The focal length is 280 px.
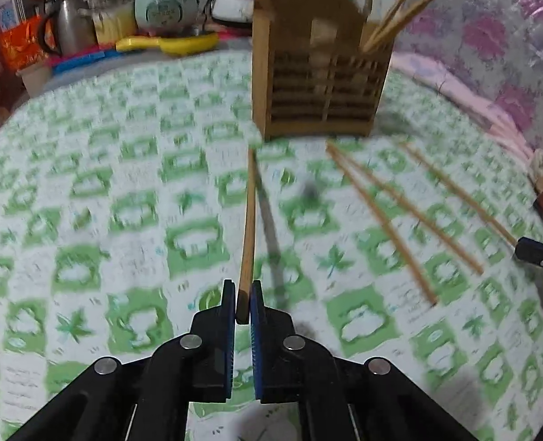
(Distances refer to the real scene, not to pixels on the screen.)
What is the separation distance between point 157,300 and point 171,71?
0.456 meters

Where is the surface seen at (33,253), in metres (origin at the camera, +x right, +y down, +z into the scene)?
(-0.196, 0.028, 0.164)

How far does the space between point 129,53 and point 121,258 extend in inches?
28.69

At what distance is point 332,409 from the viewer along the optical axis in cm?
5.3

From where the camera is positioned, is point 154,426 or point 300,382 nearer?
point 154,426

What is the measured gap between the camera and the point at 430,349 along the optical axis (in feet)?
0.508

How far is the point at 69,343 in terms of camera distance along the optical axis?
5.00 inches

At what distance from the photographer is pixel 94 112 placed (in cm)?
32.6

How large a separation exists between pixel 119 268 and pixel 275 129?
209 mm

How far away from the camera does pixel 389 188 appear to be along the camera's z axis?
0.263m

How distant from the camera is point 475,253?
0.219m

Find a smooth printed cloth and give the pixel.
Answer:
(107, 228)

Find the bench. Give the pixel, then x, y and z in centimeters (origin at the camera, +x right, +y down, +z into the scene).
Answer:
[63, 228], at (-17.6, 0.7, 18.5)

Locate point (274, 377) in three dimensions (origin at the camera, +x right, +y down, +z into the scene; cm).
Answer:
(0.2, 4.5, 6.9)

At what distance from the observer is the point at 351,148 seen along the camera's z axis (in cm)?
30.5

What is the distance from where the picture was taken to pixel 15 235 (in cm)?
17.1

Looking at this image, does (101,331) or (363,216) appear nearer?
(101,331)

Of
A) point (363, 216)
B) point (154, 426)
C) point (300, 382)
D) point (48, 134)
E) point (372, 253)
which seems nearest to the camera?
point (154, 426)

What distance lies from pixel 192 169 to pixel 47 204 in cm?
15.2

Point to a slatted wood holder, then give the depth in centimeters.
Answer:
(320, 90), 26.8 centimeters
